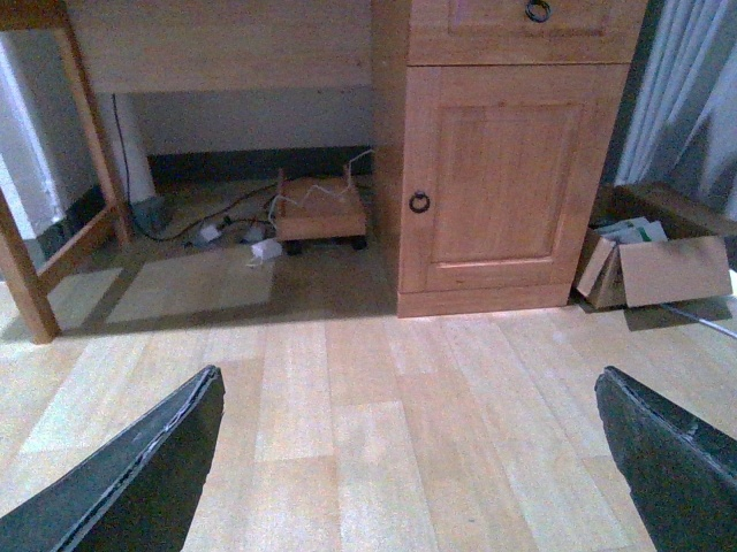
Which lies at the greater depth: point (x=134, y=524) or point (x=478, y=182)? Reply in plain English. Of point (x=134, y=524) and point (x=478, y=182), the more remote from the camera is point (x=478, y=182).
Checking: how far is point (x=317, y=431) from my camera right now (mm)? Reply in plain English. Judging by eye, point (x=317, y=431) is 777 mm from the camera.
Point (x=209, y=289) closer than point (x=334, y=473)? no
Let me know the depth of point (x=678, y=331). In mm, please. Reply in plain English. Point (x=678, y=331) has a depth from the camera of 979 mm.
